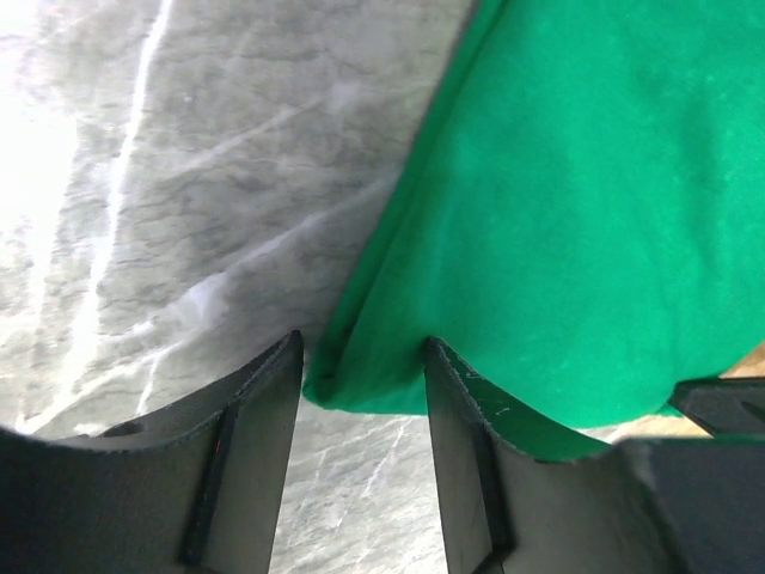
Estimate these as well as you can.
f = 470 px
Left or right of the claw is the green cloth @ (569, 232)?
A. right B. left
A
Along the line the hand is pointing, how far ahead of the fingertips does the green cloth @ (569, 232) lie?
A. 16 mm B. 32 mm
B
